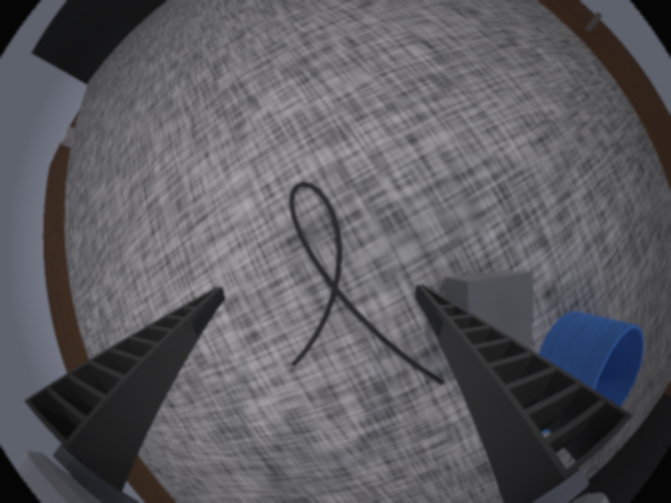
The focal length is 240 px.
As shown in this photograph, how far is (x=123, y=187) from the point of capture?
0.773 feet

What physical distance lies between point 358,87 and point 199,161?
173mm

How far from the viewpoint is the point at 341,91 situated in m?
0.188

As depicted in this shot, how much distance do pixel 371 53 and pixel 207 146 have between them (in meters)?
0.195

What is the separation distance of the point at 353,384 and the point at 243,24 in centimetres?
46.9

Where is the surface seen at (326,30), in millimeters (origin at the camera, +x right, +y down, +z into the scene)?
(-10, -257, 196)

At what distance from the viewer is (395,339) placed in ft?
0.556

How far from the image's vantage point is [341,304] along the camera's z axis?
0.583 feet

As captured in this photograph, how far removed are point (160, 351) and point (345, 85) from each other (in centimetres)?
23.7

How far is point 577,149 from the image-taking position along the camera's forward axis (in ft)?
0.470

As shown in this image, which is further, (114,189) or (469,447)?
(114,189)

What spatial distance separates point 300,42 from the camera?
0.657ft

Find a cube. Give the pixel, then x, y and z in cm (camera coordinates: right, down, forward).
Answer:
(497, 300), at (9.3, 2.8, 11.5)

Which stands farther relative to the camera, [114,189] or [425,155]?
[114,189]

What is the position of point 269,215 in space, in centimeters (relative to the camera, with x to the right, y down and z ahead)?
(-5.4, -3.0, 19.1)

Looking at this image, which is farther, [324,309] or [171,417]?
[171,417]

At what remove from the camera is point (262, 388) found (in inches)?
7.28

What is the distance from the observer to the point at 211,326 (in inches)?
7.73

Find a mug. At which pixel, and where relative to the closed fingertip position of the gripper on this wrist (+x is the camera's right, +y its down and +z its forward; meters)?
(577,346), offset (0.189, 0.049, -0.018)
